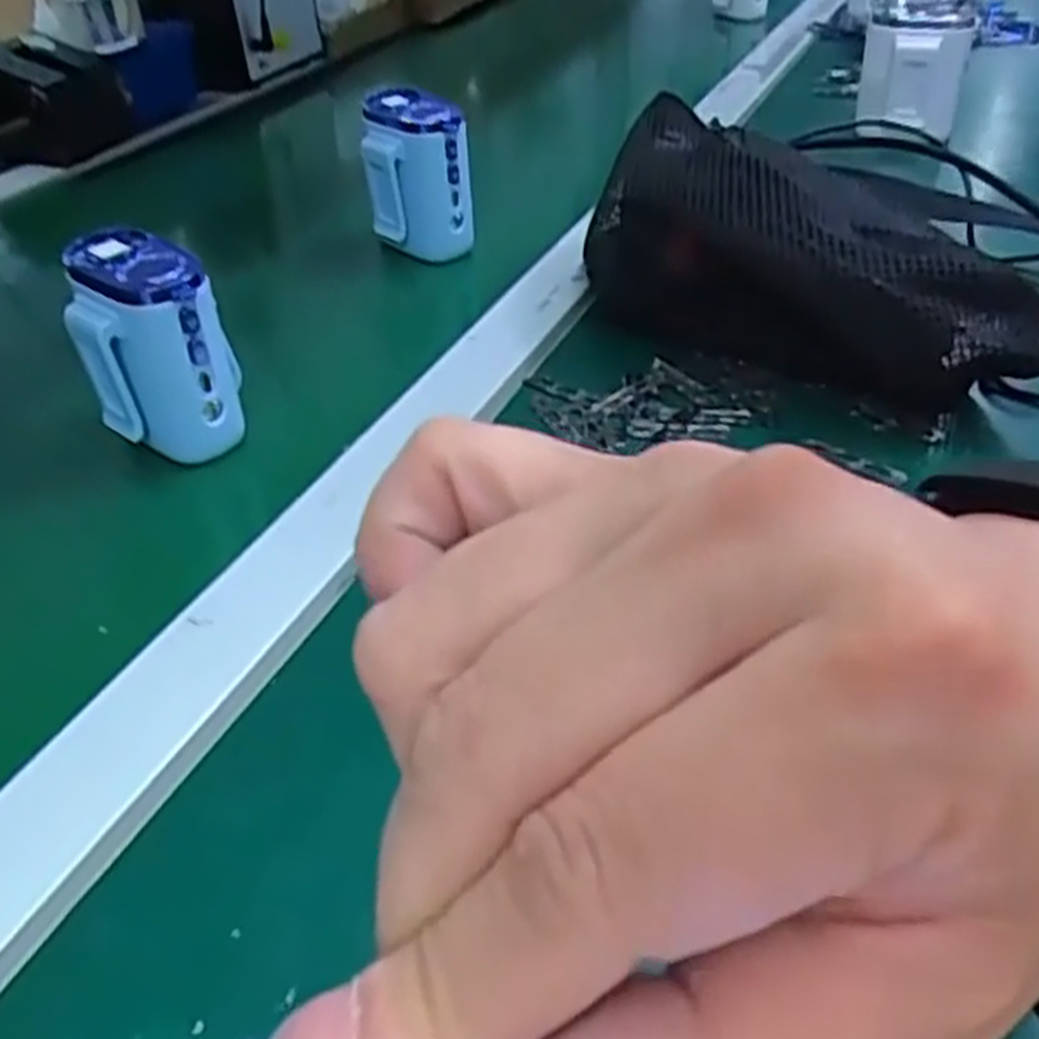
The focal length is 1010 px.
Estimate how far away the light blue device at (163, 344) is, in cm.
42.3
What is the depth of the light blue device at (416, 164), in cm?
58.9
